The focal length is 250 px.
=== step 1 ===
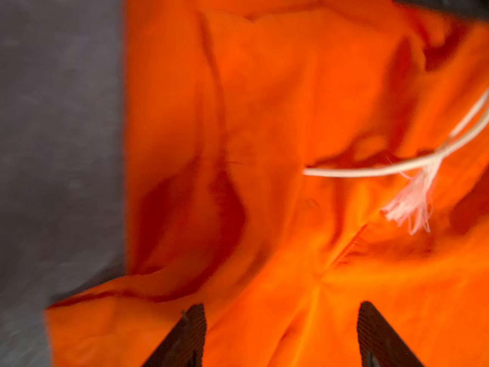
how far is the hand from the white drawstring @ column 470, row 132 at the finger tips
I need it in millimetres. Approximately 174 mm
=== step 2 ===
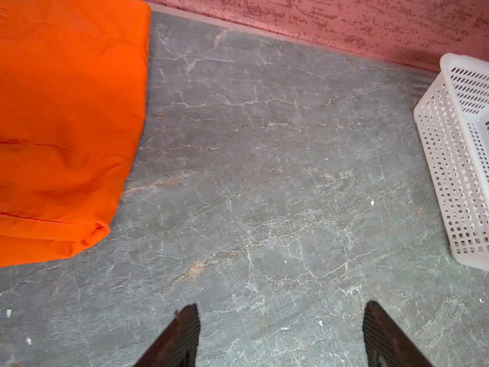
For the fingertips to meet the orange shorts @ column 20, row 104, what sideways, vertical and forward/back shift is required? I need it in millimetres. Left: 265 mm, up: 29 mm, forward: 204 mm
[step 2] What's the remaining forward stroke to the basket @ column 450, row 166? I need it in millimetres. Approximately 305 mm
